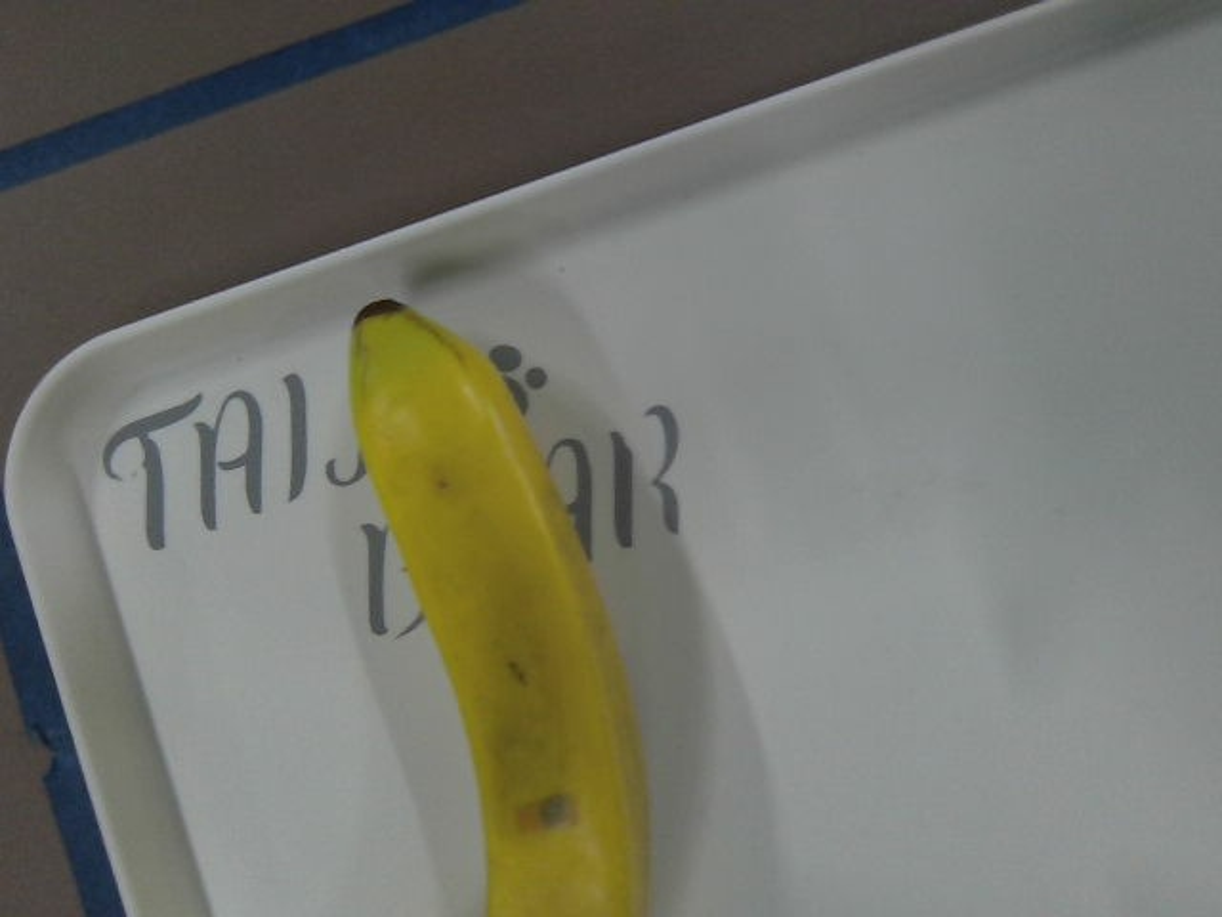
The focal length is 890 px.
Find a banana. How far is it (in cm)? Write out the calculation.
Pixel: (499, 568)
Endpoints: (432, 630), (594, 585)
Size in the image = sqrt((594 - 432)**2 + (630 - 585)**2) = 168 px
Actual size ~ 3.3 cm
Depth = focal length * actual size / size in the image = 890 * 3.3 / 168 = 17.5 cm
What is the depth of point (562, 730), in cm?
17.1
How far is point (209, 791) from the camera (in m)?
0.203
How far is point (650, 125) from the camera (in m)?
0.211
